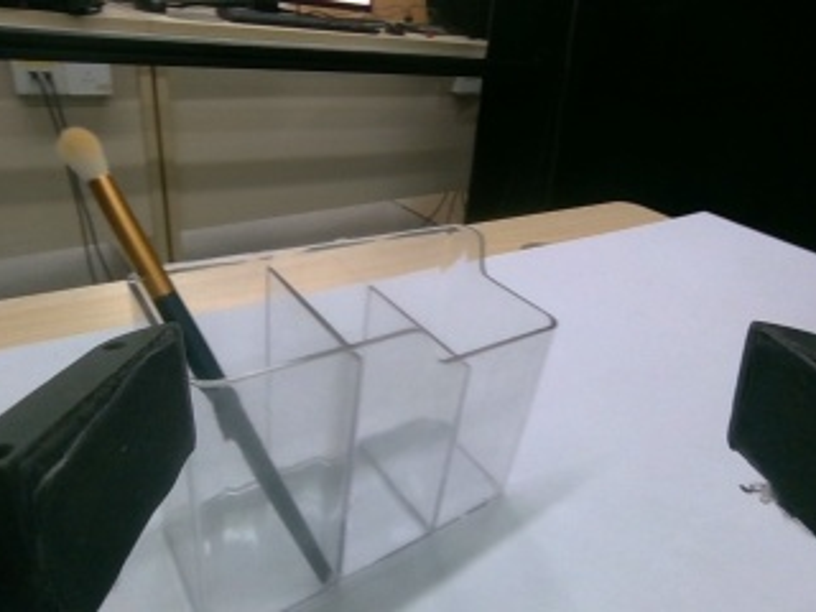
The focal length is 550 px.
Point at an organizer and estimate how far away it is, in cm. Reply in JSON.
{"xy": [381, 350], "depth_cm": 14.5}
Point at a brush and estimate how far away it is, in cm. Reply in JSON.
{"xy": [80, 149], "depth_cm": 14.2}
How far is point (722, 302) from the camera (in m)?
0.437
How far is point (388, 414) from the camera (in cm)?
16.0
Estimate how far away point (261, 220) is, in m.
1.624
